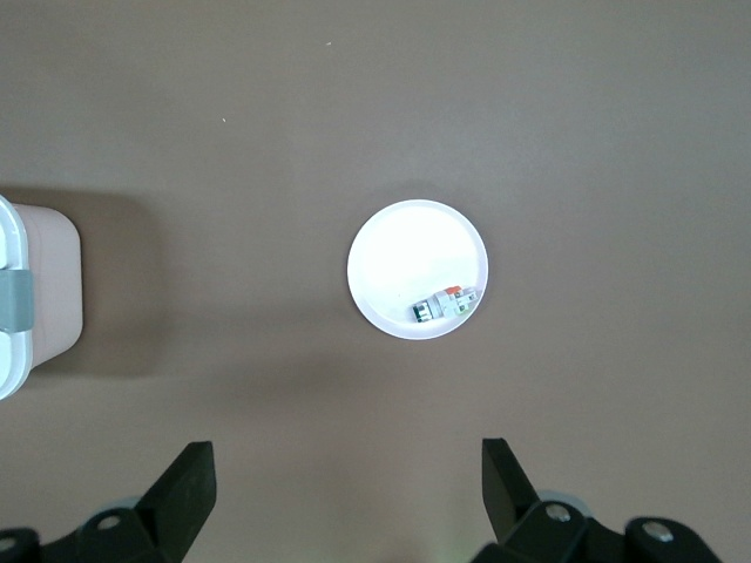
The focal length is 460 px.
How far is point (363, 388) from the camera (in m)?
0.64
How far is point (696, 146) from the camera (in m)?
0.59
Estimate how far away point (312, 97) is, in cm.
59.0
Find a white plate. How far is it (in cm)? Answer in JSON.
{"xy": [418, 249], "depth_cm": 60.8}
